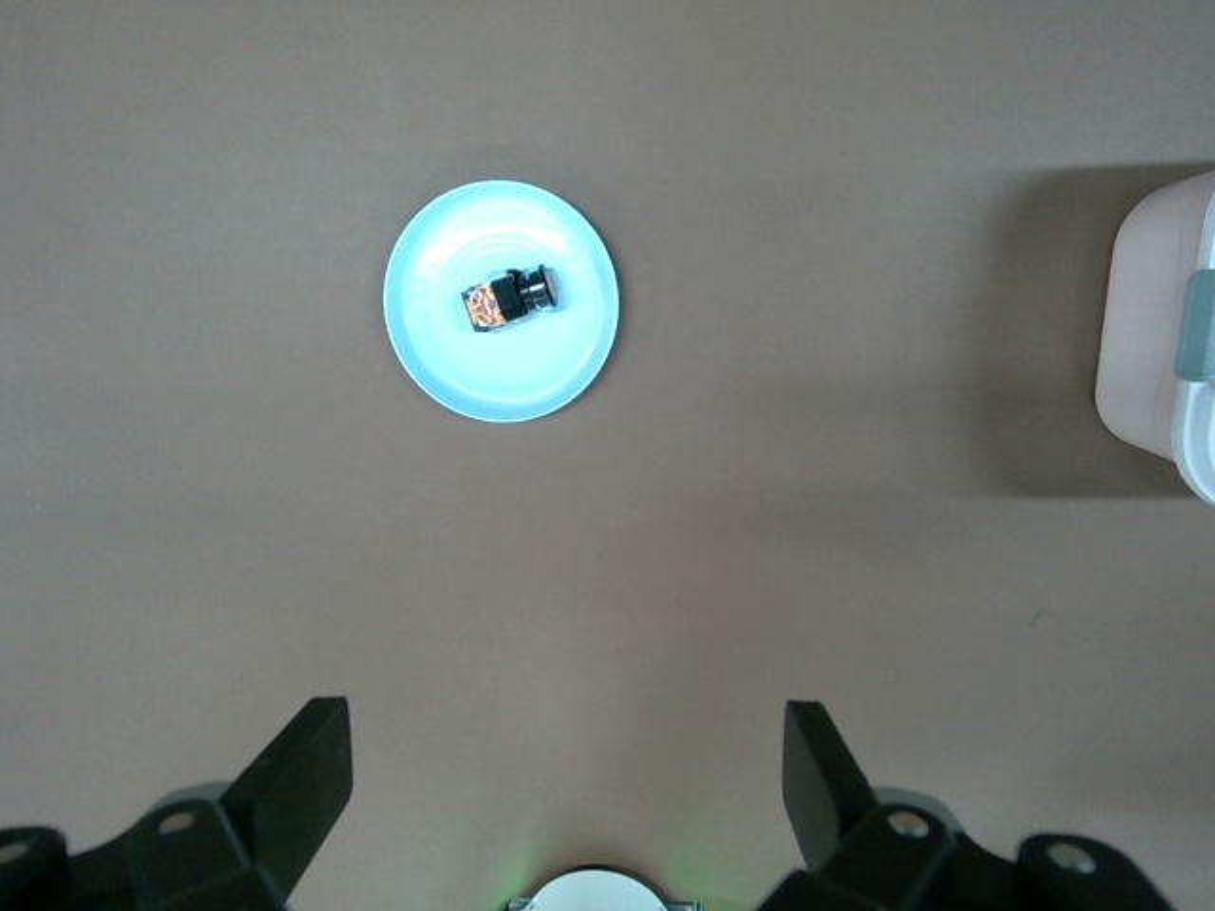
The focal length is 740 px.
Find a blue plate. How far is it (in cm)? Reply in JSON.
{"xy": [521, 371], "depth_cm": 59.6}
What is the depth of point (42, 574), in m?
0.665
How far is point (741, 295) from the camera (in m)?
0.580
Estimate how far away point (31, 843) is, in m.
0.101
